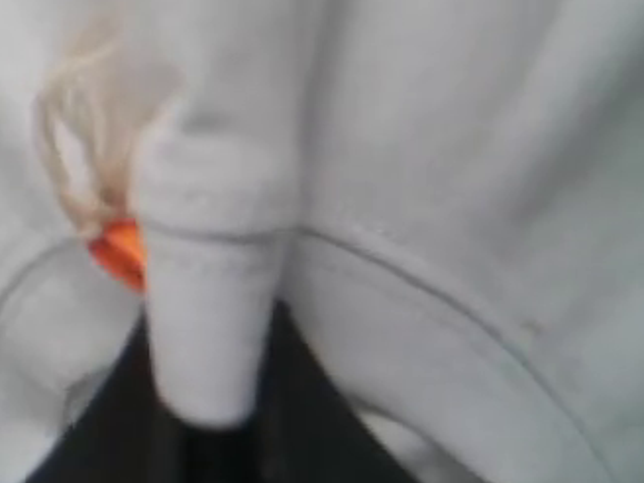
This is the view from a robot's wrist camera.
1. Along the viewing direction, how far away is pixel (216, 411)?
9.3 centimeters
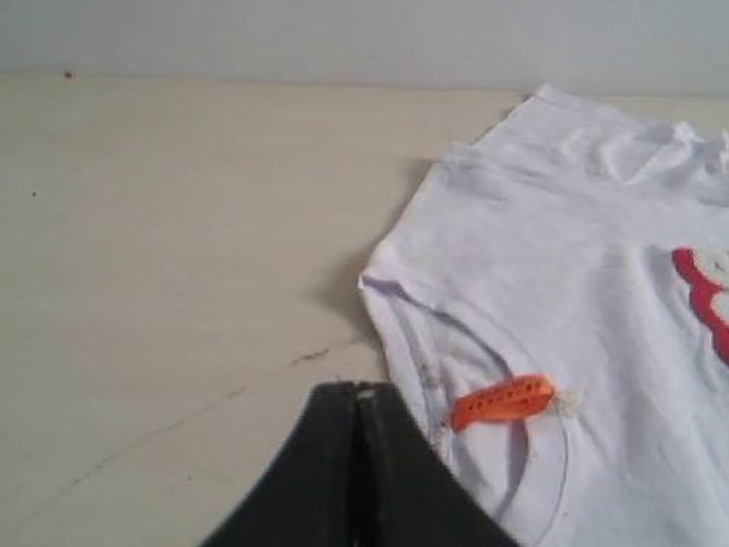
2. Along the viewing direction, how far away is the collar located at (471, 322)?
40.8 centimeters
